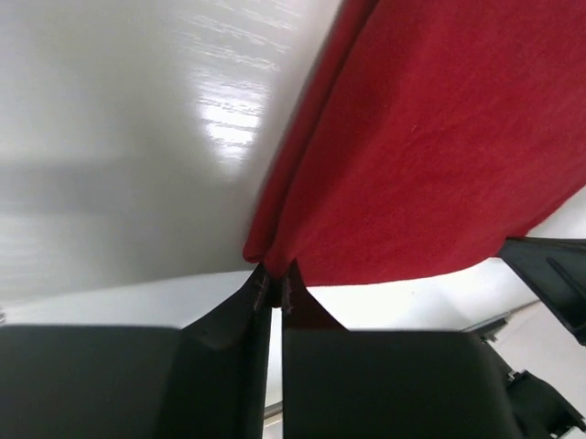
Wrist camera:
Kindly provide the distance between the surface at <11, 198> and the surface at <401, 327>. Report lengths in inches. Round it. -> 12 inches
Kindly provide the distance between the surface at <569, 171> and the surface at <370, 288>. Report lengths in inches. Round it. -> 6 inches
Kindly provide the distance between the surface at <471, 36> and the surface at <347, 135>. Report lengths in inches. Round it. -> 2 inches
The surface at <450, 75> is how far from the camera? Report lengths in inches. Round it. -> 5 inches
